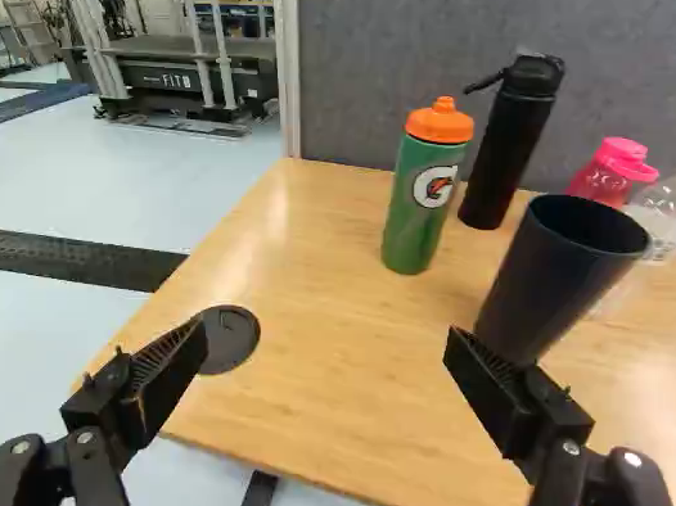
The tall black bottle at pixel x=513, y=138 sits 445 mm from the camera.
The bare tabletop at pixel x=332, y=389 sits 302 mm from the camera.
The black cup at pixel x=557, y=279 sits 252 mm from the camera.
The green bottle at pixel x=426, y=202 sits 363 mm from the camera.
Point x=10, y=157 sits 2293 mm from the camera.
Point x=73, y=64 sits 2648 mm from the camera.
